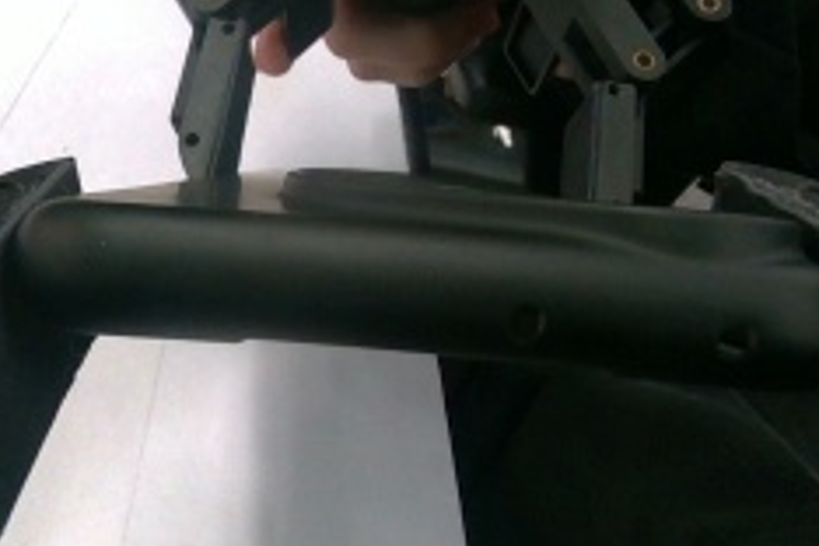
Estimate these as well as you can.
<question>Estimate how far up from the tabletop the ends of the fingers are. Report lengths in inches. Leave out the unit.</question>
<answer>6.0</answer>
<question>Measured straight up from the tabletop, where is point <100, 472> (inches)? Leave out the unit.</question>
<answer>0.0</answer>
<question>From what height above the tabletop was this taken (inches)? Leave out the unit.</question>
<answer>8.6</answer>
